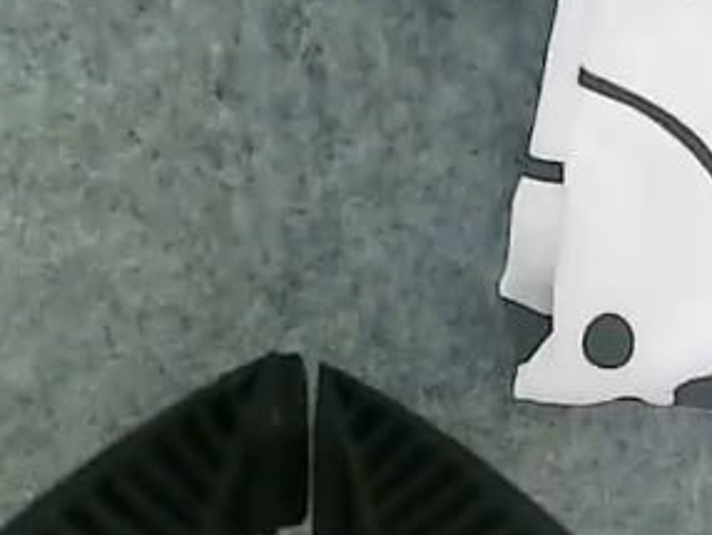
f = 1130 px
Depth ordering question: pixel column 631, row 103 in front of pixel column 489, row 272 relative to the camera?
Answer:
yep
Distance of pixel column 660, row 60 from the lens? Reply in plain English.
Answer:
I'd estimate 205 mm.
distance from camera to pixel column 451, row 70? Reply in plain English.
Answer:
That's 230 mm.
